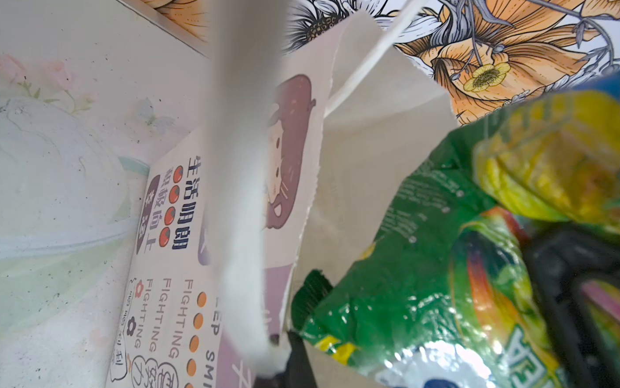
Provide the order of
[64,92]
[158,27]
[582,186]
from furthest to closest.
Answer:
[158,27] → [64,92] → [582,186]

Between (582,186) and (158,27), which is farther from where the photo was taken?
(158,27)

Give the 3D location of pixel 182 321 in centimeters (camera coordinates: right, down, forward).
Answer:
(-7.5, 7.0, 17.0)

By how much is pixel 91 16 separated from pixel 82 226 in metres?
0.23

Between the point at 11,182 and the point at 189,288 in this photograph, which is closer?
the point at 189,288

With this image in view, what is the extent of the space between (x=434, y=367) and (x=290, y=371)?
4.5 centimetres

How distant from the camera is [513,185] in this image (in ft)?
0.28

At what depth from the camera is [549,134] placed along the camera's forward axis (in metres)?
0.08

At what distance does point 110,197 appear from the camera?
28.2cm

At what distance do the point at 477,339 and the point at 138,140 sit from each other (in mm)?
343

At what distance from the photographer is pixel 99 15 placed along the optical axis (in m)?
0.32

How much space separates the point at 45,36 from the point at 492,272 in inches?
16.05

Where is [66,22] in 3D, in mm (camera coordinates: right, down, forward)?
(-262, -173, 292)

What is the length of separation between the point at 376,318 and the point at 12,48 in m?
0.38

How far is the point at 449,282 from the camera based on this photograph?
9.3cm

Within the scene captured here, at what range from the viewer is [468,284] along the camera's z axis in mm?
92

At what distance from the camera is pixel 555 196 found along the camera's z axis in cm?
7.9

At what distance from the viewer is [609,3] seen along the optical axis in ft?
1.33

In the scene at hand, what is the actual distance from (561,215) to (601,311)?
0.03 metres

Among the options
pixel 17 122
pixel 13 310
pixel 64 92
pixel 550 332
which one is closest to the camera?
pixel 550 332

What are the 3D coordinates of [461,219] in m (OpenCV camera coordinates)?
(0.045, 0.007, 0.094)

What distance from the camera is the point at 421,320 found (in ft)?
0.30

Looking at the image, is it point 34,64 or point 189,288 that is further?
point 34,64
